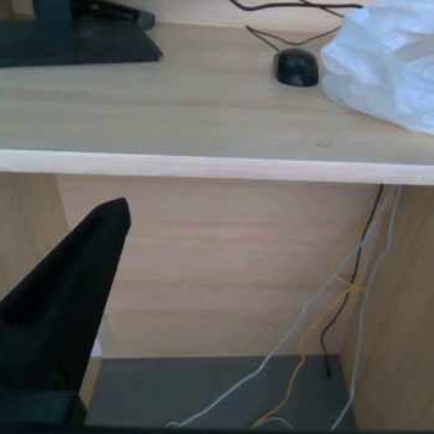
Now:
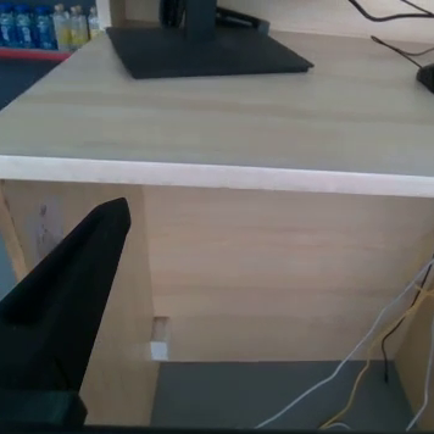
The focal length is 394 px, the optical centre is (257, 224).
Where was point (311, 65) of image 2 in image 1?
[161, 54]
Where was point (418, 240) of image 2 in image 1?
[341, 233]
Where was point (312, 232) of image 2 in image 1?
[231, 225]
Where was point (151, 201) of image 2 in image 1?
[65, 194]
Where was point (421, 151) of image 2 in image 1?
[211, 132]
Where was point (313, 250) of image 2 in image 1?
[236, 243]
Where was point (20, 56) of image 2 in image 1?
out of view
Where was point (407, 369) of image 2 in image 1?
[345, 364]
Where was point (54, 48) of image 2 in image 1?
hidden
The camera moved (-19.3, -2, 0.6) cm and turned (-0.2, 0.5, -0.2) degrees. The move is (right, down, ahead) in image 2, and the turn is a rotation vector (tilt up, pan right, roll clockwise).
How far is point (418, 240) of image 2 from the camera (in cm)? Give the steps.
In image 1: (341, 233)
Lens distortion: small
With the camera's turn undone = (341, 233) rotated by (0.2, -0.5, 0.2) degrees = (337, 232)
Shift in x = 337 - 418 = -81 px
Pixels from centre = 337 - 257 = 80 px
Depth = (focal length * move right - pixels from centre * move ahead) / shift = (394 * (-19.3) - 80 * 0.6) / (-81) = (-7604.2 - 48) / (-81) = -7652.2 / (-81) = 94.5 cm
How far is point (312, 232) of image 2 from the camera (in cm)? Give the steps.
In image 1: (231, 225)
Lens distortion: small
With the camera's turn undone = (231, 225) rotated by (0.2, -0.5, 0.2) degrees = (228, 224)
Shift in x = 228 - 312 = -84 px
Pixels from centre = 228 - 257 = -29 px
Depth = (focal length * move right - pixels from centre * move ahead) / shift = (394 * (-19.3) - (-29) * 0.6) / (-84) = (-7604.2 - (-17.4)) / (-84) = -7586.8 / (-84) = 90.3 cm
